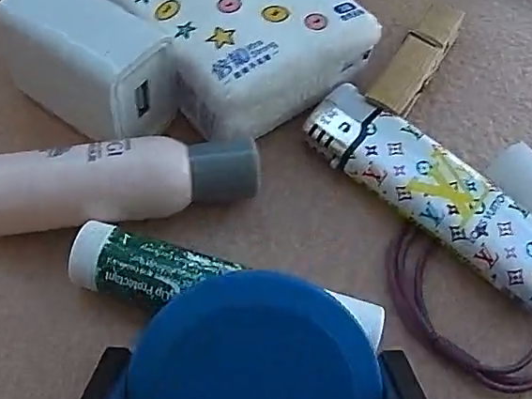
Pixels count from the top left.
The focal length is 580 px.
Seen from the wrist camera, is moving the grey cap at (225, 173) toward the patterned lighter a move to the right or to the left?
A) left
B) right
B

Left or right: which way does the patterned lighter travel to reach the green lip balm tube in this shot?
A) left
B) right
A

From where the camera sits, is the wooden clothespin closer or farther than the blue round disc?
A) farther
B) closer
A

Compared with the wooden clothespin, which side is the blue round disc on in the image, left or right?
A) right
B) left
B

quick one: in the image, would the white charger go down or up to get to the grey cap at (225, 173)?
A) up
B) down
B

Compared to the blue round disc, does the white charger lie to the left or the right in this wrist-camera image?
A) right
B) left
B

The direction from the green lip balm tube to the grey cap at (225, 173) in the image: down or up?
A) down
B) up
B

